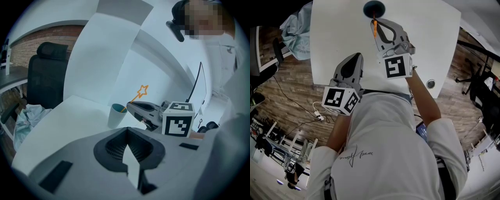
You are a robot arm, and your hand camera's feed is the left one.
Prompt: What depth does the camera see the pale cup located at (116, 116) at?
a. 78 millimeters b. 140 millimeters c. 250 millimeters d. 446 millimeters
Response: c

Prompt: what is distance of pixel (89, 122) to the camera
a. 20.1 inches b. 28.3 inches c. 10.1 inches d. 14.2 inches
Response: c

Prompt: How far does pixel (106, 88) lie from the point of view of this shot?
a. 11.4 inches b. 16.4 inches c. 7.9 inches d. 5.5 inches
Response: b

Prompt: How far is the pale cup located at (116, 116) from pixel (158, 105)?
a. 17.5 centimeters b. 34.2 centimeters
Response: a

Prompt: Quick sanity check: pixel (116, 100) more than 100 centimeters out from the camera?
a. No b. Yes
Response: a

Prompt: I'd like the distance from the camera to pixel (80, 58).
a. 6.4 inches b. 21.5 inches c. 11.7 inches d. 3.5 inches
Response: c

